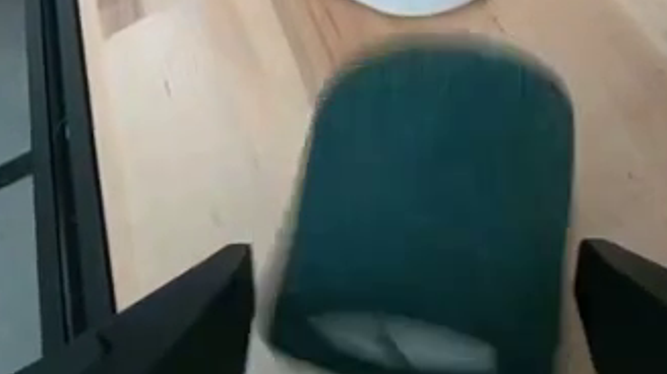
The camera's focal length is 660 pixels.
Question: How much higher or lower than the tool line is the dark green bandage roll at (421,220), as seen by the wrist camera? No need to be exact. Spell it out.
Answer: Up twelve millimetres.

